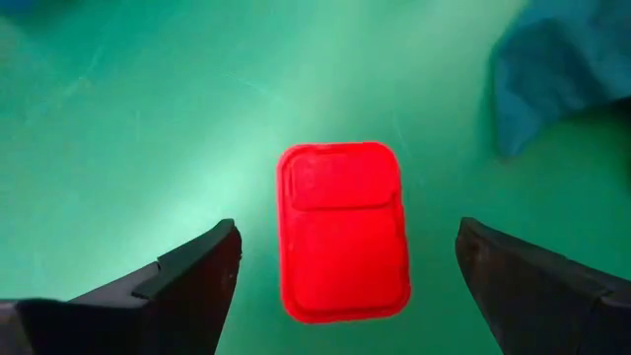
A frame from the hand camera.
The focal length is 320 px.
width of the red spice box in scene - 4.6 cm
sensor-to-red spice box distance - 11.5 cm
